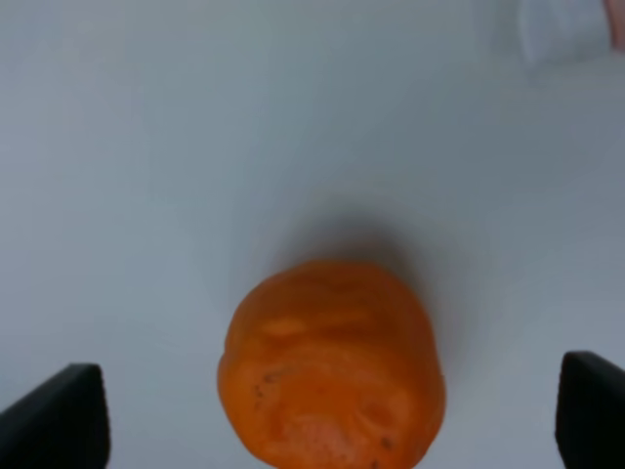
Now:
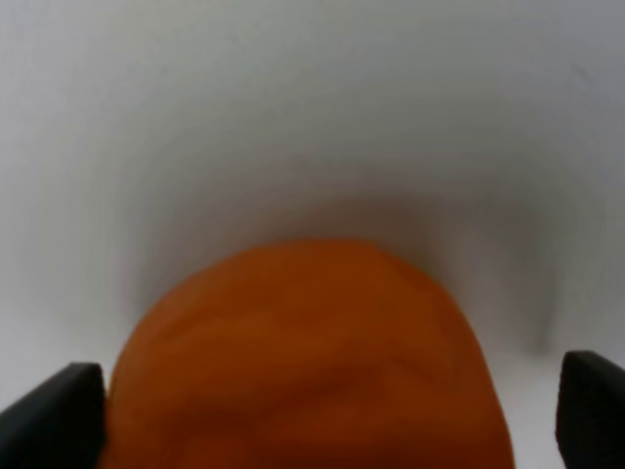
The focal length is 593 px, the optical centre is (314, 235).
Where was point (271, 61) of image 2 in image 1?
[324, 167]
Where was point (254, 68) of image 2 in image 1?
[314, 171]
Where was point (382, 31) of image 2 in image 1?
[383, 158]
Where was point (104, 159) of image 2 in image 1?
[227, 211]
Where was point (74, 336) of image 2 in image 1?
[190, 315]
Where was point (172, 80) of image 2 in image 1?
[270, 173]
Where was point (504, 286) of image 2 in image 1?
[448, 310]
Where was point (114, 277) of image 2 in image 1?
[220, 280]
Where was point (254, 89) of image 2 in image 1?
[313, 181]
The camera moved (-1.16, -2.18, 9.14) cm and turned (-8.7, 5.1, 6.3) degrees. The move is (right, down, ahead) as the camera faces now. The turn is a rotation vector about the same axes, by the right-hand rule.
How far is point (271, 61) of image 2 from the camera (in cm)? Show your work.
In image 1: (324, 167)
Lens distortion: small
With the camera's turn undone = (324, 167) rotated by (8.7, -5.1, -6.3) degrees = (258, 75)
Shift in y = 75 − 61 = 14 px
Pixels from centre = 75 − 235 = -160 px
Depth = (focal length × move down − pixels from centre × move ahead) ÷ shift = (593 × (-2.18) − (-160) × 9.14) ÷ 14 = (-1292.74 − (-1462.4)) ÷ 14 = 169.66 ÷ 14 = 12.1 cm
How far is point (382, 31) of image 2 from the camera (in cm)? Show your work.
In image 1: (383, 158)
Lens distortion: small
With the camera's turn undone = (383, 158) rotated by (8.7, -5.1, -6.3) degrees = (317, 60)
Shift in x = 317 − 382 = -65 px
Pixels from centre = 317 − 314 = 3 px
Depth = (focal length × move right − pixels from centre × move ahead) ÷ shift = (593 × (-1.16) − 3 × 9.14) ÷ (-65) = (-687.88 − 27.42) ÷ (-65) = -715.3 ÷ (-65) = 11.0 cm
